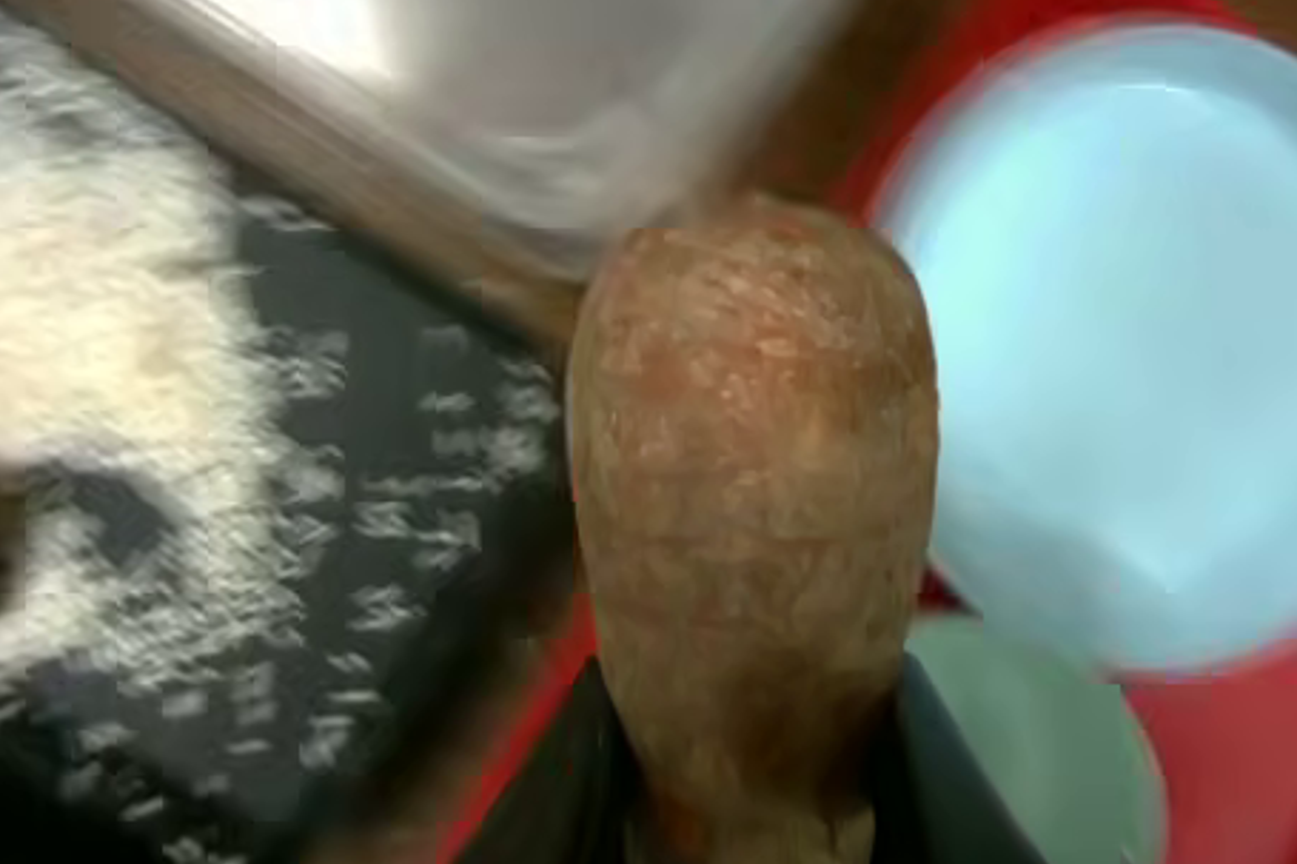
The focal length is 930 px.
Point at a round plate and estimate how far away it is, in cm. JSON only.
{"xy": [1158, 218], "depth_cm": 28.8}
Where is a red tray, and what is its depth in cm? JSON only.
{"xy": [1272, 734], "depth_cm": 30.3}
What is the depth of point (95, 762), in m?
0.245
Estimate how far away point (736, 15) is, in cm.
26.9
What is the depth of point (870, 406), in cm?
6.5
